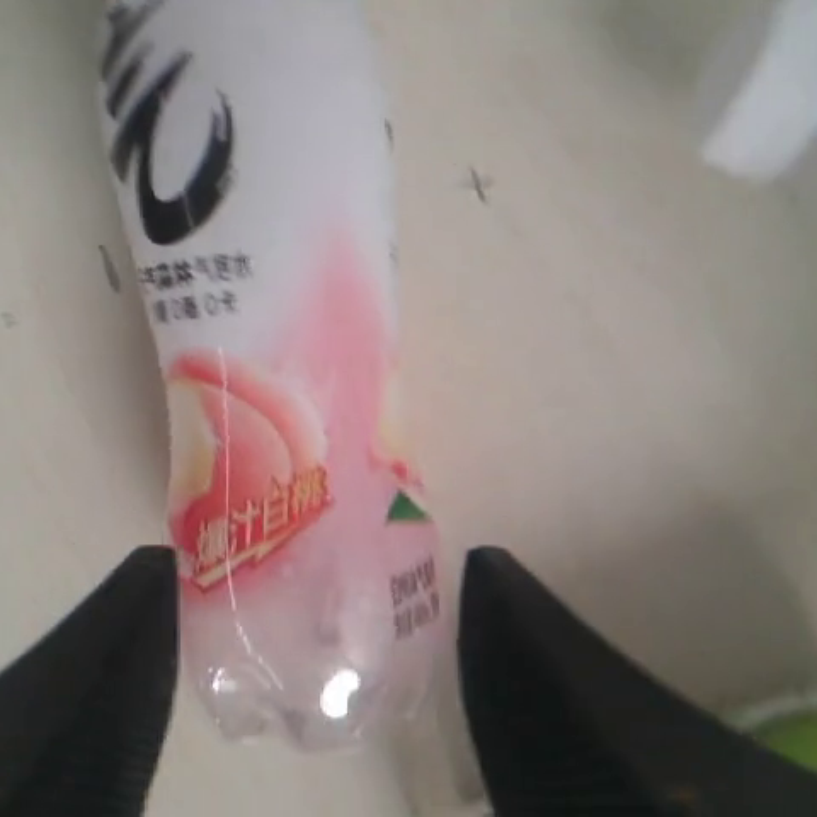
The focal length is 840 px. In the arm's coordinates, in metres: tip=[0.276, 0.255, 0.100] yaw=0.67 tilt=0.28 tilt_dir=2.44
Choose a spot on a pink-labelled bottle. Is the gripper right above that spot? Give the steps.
Pink-labelled bottle: pixel (268, 428)
Going straight down, the gripper lands at: (325, 504)
Gap right in the picture ≈ -0.013 m
Gap up in the picture ≈ 0.016 m
Picture right, in the arm's axes = (cos(yaw), sin(yaw)) = (cos(0.67), sin(0.67)) = (0.784, 0.621)
Picture up, in the arm's axes = (-sin(yaw), cos(yaw)) = (-0.621, 0.784)
Move = gap right × picture right + gap up × picture up = -0.013 × (0.784, 0.621) + 0.016 × (-0.621, 0.784) = (-0.020, 0.004) m
New position = tip + move = (0.276, 0.255) + (-0.020, 0.004) = (0.256, 0.259) m
Length of the move = √((-0.020)² + 0.004²) = 0.02040 m
Lined up (within 0.02 m)? 0.02040 ≥ 0.02, so no
